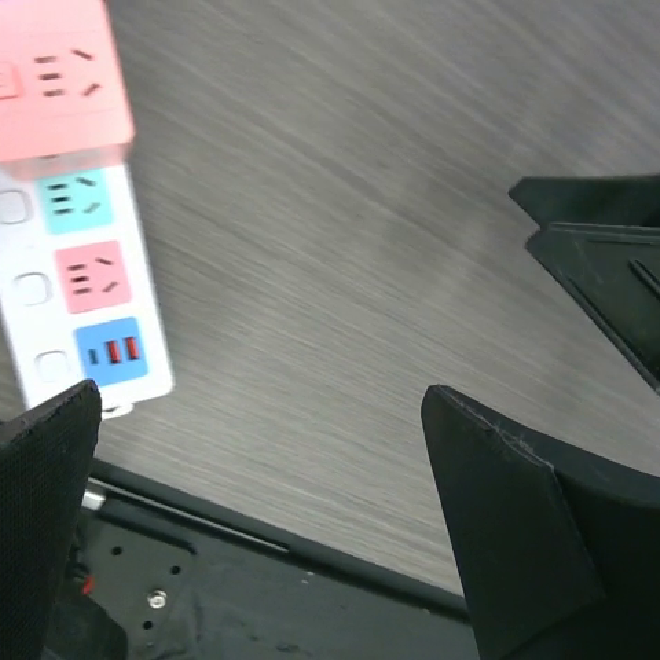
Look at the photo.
How far does the white power strip @ x=43, y=275 sit from the gripper fingertips? No need to be exact.
=> 18 centimetres.
Distance between end-effector fingertips and the pink cube plug @ x=37, y=76? No need to be exact.
=> 16 centimetres.
